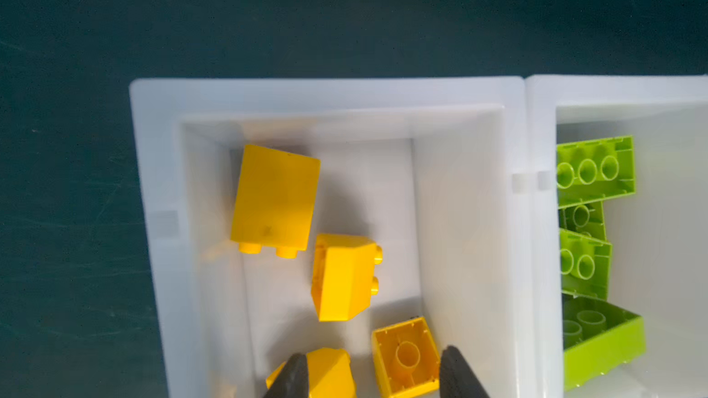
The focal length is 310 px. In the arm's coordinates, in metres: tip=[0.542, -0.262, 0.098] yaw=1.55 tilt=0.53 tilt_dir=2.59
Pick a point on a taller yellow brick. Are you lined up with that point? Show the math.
Taller yellow brick: pixel (276, 194)
Spot straight below the gripper: (342, 291)
Error right in the picture ≈ -0.028 m
Error up in the picture ≈ 0.042 m
Picture right, in the arm's axes = (cos(yaw), sin(yaw)) = (cos(1.55), sin(1.55)) = (0.021, 1.000)
Picture up, in the arm's axes = (-sin(yaw), cos(yaw)) = (-1.000, 0.021)
Move = error right · picture right + error up · picture up = -0.028 · (0.021, 1.000) + 0.042 · (-1.000, 0.021) = (-0.043, -0.027) m
Goal = tip + move = (0.542, -0.262) + (-0.043, -0.027) = (0.499, -0.289) m
Length of the move = √((-0.043)² + (-0.027)²) = 0.051 m
Lined up (within 0.02 m)? 0.051 ≥ 0.02, so no
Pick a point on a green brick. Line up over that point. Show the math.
Green brick: pixel (594, 164)
Spot straight below the gripper: (342, 291)
Error right in the picture ≈ 0.134 m
Error up in the picture ≈ 0.054 m
Picture right, in the arm's axes = (cos(yaw), sin(yaw)) = (cos(1.55), sin(1.55)) = (0.021, 1.000)
Picture up, in the arm's axes = (-sin(yaw), cos(yaw)) = (-1.000, 0.021)
Move = error right · picture right + error up · picture up = 0.134 · (0.021, 1.000) + 0.054 · (-1.000, 0.021) = (-0.051, 0.135) m
Goal = tip + move = (0.542, -0.262) + (-0.051, 0.135) = (0.491, -0.127) m
Length of the move = √((-0.051)² + 0.135²) = 0.144 m
Lined up before moving (within 0.02 m)? 0.144 ≥ 0.02, so no
